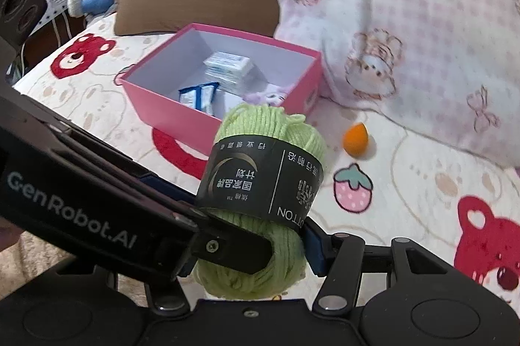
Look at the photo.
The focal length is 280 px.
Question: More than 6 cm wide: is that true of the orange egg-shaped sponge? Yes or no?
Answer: no

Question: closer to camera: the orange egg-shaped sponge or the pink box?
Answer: The orange egg-shaped sponge is nearer the lens.

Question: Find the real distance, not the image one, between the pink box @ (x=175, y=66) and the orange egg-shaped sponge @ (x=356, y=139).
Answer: That's roughly 34.2 cm.

